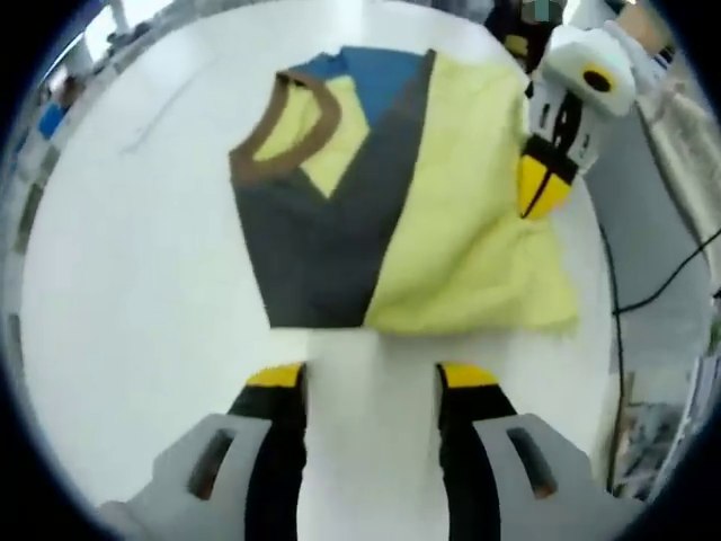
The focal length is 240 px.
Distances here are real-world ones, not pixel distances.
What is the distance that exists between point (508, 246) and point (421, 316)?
7.5cm

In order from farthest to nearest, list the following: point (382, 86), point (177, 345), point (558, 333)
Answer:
point (382, 86)
point (558, 333)
point (177, 345)

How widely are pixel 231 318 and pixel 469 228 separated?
0.488ft

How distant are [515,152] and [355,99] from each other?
14.9 cm

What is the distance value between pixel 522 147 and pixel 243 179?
21.8cm

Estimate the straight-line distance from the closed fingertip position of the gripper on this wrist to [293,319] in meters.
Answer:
0.044

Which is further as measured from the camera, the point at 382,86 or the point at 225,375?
the point at 382,86

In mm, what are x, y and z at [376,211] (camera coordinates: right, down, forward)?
(5, -34, 150)

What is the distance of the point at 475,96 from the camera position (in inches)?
7.91

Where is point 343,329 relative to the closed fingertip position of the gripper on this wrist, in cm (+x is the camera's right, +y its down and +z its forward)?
(-1.3, -1.3, 0.9)

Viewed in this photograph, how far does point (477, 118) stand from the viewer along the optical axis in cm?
18.0

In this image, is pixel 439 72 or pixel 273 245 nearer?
pixel 273 245

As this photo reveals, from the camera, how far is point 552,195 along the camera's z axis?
0.145 meters

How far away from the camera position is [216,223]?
0.468 feet

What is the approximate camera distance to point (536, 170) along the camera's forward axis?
143mm

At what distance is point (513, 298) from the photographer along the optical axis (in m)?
0.120

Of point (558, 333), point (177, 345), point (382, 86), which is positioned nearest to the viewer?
point (177, 345)

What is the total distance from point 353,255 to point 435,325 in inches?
2.40

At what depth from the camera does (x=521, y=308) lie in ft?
0.390

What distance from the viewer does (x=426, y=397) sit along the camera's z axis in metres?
0.127

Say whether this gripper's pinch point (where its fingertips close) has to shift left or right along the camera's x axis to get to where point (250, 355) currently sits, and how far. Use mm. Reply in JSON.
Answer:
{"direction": "left", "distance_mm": 68}

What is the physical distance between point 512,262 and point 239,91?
306mm

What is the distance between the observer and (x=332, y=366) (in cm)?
12.7

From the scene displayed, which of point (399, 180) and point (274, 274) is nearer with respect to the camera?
point (274, 274)

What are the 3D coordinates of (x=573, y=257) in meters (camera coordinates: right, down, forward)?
(0.200, -0.006, 0.171)

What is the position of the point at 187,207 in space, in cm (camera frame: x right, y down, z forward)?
(-14.2, -4.4, 14.3)

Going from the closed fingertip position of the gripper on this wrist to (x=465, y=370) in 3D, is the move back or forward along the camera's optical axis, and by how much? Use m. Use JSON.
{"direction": "back", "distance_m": 0.029}
